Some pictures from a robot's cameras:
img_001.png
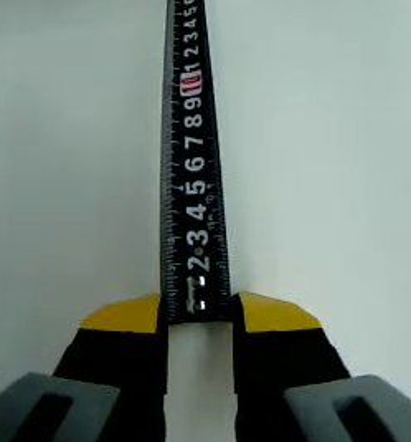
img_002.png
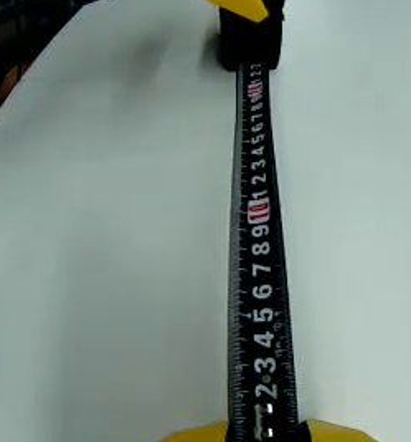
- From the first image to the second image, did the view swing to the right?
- No
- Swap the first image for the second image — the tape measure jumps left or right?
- Right
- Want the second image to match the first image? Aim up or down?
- Down
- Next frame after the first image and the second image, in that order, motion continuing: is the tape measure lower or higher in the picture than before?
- Lower
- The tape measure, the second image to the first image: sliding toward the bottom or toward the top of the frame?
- Toward the top
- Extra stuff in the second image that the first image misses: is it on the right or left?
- Left
